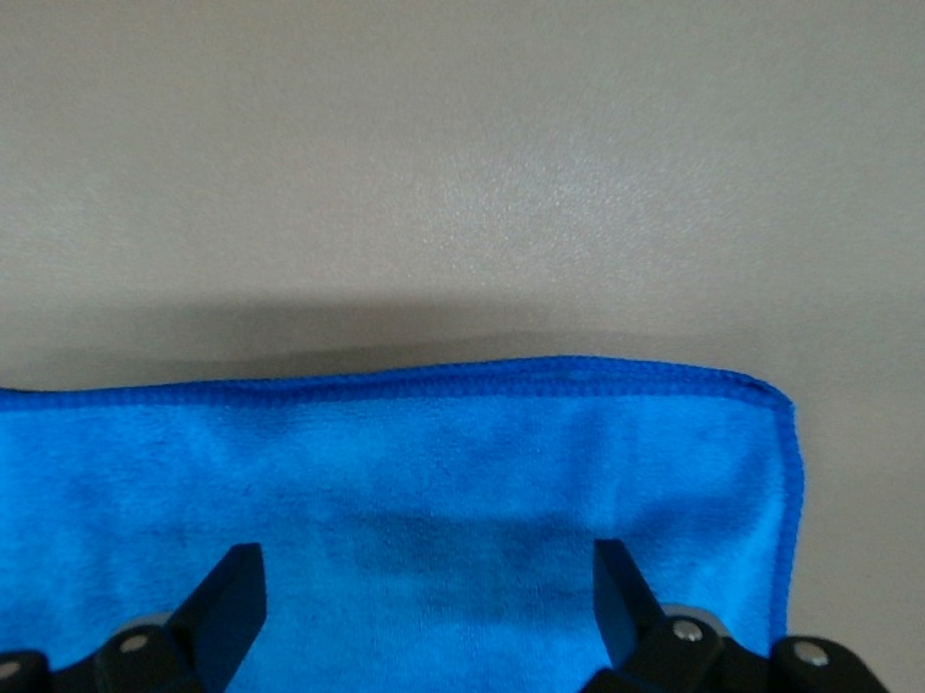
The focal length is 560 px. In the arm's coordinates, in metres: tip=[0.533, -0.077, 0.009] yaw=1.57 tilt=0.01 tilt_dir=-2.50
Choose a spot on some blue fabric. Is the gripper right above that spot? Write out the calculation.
Blue fabric: at (425, 506)
Where the gripper would land: (430, 542)
Error right in the picture ≈ -0.001 m
Error up in the picture ≈ 0.011 m
Picture right, in the arm's axes = (cos(yaw), sin(yaw)) = (cos(1.57), sin(1.57)) = (0.001, 1.000)
Picture up, in the arm's axes = (-sin(yaw), cos(yaw)) = (-1.000, 0.001)
Move = error right × picture right + error up × picture up = -0.001 × (0.001, 1.000) + 0.011 × (-1.000, 0.001) = (-0.011, -0.001) m
New position = tip + move = (0.533, -0.077) + (-0.011, -0.001) = (0.522, -0.078) m
Length of the move = √((-0.011)² + (-0.001)²) = 0.011 m
Lined up (within 0.02 m)? 0.011 < 0.02, so yes
